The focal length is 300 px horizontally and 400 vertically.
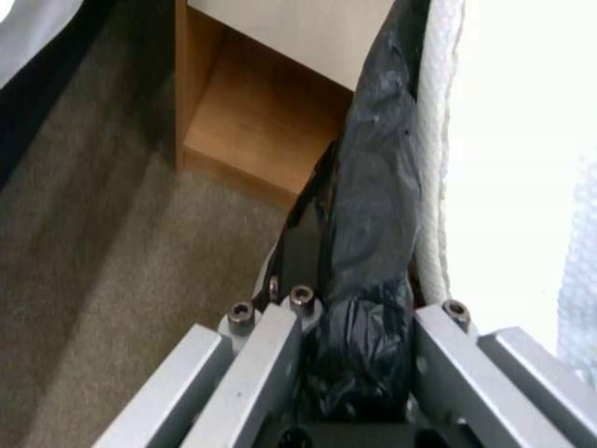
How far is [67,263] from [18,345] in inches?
3.90

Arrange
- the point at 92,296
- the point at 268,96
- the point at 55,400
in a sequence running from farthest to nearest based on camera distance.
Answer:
the point at 268,96 > the point at 92,296 > the point at 55,400

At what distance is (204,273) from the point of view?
531 mm

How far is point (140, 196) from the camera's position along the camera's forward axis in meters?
0.538

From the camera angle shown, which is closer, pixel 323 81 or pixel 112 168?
pixel 112 168

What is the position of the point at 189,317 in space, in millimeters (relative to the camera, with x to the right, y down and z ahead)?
(-176, 116, 498)

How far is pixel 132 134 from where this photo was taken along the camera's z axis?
57.4 cm

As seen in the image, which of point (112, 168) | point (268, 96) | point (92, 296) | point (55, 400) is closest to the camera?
point (55, 400)

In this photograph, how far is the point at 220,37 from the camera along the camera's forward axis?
2.013 ft

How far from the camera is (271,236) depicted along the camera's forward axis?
0.598m

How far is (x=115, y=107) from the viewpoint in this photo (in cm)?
58.1

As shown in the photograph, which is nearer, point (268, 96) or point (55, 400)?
point (55, 400)

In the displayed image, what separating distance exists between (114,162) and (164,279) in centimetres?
19.0

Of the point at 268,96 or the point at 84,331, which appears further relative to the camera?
the point at 268,96

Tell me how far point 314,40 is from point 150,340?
404 millimetres

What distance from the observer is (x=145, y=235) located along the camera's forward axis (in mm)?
519

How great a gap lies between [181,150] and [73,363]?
29.4cm

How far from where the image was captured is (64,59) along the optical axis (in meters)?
0.557

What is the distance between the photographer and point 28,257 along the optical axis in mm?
451

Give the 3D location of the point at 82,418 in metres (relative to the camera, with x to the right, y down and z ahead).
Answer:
(-0.292, 0.199, 0.408)

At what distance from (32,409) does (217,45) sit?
53.7cm

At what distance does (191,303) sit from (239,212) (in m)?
0.158

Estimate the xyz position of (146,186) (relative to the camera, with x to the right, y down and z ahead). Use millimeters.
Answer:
(-274, -51, 549)
